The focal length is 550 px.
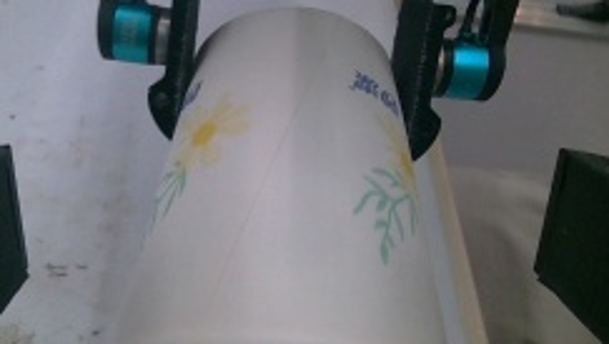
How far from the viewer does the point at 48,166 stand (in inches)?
9.10

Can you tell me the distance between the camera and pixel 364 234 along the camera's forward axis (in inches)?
3.71

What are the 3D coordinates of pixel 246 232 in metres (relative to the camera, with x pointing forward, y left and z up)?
(0.090, 0.010, -0.010)

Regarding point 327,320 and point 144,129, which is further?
point 144,129

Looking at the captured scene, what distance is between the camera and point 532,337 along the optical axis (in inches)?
15.27

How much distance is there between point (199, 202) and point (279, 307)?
0.03 meters

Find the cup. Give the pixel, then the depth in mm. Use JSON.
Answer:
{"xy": [289, 237], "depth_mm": 89}

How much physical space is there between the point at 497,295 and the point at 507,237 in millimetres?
43

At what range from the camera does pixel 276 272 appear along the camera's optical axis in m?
0.08

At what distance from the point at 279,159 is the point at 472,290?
0.17 m

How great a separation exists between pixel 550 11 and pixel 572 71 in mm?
156

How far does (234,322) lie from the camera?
0.08m

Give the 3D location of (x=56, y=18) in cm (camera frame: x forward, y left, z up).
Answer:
(27.9, 13.5, 8.3)

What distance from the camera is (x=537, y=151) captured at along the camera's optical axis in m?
1.15

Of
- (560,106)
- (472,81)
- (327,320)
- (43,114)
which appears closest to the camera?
(327,320)

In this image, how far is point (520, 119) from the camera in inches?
46.86

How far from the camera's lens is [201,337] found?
0.256 ft
